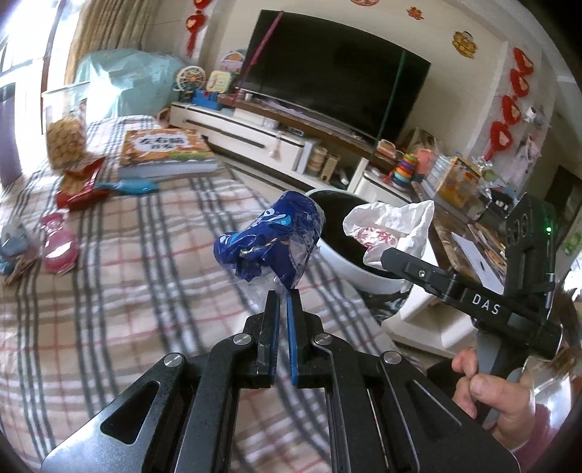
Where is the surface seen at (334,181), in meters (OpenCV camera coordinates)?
(0.362, -0.390, 1.452)

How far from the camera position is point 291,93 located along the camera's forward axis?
4.273ft

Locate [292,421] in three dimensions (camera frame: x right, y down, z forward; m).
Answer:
(0.009, 0.136, 0.127)

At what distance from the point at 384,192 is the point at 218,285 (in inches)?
51.03

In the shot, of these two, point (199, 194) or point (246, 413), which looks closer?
point (246, 413)

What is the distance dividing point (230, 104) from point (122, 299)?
154.9cm

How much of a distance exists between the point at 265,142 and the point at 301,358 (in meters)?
1.46

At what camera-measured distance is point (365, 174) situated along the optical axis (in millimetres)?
1259

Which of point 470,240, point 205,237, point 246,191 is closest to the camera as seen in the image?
point 205,237

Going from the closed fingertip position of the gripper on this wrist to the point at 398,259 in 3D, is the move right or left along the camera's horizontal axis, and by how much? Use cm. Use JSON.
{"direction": "right", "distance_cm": 8.8}

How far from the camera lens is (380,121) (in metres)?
1.17

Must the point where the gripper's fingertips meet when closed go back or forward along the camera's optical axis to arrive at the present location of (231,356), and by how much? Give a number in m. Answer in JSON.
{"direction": "back", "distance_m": 0.063}

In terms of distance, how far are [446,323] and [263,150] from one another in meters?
1.42

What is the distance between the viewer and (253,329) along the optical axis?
0.09m

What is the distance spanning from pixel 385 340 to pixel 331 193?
249 mm

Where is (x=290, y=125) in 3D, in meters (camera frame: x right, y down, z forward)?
(0.061, -0.715, 1.283)

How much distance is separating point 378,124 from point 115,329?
59.74 inches

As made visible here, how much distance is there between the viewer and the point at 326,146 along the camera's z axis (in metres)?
1.41

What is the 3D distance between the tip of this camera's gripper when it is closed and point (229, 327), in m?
0.07

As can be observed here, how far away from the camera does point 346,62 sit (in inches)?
40.87

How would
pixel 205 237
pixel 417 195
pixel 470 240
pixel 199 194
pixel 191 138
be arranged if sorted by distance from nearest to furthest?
pixel 205 237
pixel 199 194
pixel 191 138
pixel 470 240
pixel 417 195

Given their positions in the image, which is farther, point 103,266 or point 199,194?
point 199,194

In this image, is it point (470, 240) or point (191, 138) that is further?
point (470, 240)

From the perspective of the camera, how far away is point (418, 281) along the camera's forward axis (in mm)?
133

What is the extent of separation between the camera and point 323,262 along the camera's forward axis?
23.6cm

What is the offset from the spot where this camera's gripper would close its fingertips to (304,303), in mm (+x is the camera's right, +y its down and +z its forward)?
(23, 27, 79)

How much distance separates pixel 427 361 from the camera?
0.68 m
